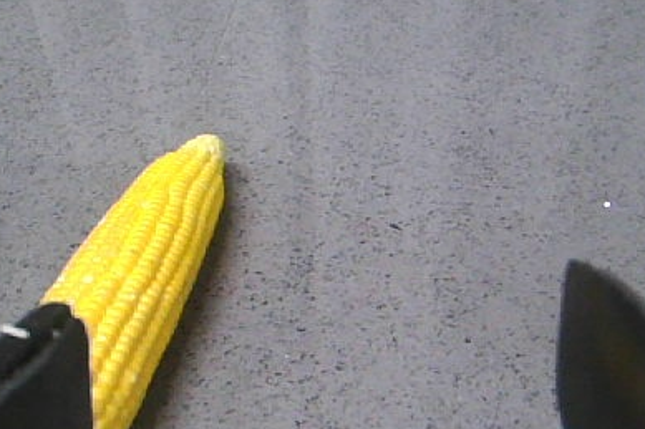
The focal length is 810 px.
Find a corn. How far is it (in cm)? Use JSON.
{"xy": [128, 279], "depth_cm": 31.3}
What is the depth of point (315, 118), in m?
0.472
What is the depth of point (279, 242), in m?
0.390
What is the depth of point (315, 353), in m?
0.336
